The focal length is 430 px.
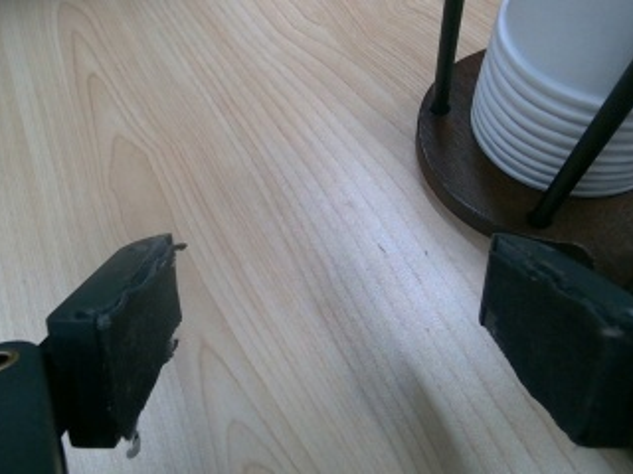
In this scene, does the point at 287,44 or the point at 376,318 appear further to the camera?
the point at 287,44

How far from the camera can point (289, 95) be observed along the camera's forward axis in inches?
8.67

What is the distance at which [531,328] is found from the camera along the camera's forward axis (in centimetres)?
8.4

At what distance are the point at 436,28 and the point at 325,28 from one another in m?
0.060

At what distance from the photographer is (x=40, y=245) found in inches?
7.63

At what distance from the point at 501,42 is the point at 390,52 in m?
0.093

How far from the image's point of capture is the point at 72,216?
7.87 inches

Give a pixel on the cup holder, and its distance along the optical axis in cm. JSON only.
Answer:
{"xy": [509, 182], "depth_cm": 16.8}

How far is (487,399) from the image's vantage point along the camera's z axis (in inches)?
5.68

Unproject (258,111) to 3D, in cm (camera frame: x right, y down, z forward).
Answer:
(-3.0, -6.4, 21.8)

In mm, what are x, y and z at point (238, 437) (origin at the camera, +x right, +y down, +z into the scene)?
(-27, 70, 147)

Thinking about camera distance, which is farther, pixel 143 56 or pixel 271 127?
pixel 143 56

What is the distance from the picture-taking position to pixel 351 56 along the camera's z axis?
22.9 centimetres

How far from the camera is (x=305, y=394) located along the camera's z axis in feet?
0.496

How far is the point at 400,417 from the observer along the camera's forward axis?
0.145 meters

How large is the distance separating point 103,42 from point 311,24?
13.1 centimetres

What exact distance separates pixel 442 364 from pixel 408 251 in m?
0.045

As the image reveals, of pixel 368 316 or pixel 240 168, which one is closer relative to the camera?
pixel 368 316
